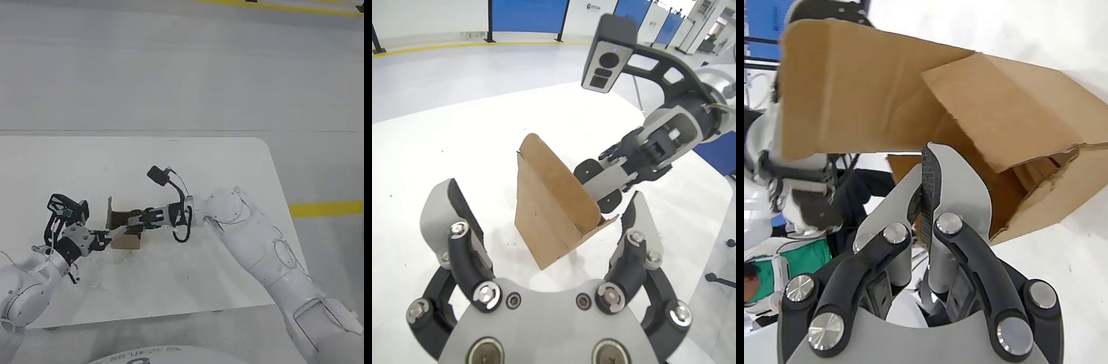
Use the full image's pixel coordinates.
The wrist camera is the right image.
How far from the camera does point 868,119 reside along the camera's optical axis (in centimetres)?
15.2

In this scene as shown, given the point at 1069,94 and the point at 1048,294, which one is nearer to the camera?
the point at 1048,294

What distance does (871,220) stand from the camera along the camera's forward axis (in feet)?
0.311

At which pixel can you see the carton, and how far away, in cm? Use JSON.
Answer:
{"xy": [1027, 113], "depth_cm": 11.1}

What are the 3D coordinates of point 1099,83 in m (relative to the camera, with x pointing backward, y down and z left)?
(-0.159, -0.063, -0.112)

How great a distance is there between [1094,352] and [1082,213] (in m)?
0.099

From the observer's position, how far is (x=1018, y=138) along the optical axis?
0.105m

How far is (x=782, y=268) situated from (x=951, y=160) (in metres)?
1.225

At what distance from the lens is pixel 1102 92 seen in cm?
15.8

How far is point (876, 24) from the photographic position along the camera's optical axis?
17.82 inches

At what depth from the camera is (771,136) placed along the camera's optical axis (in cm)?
17.5

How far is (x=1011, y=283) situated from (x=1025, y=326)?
0.038 feet

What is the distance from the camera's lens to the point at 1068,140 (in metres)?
0.101

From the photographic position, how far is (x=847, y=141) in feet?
0.506

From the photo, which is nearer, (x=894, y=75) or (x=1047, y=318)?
(x=1047, y=318)

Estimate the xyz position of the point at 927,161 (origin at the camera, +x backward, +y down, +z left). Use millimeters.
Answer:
(-111, -8, 1)

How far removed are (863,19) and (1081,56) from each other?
5.80 inches

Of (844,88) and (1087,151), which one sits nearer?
(1087,151)
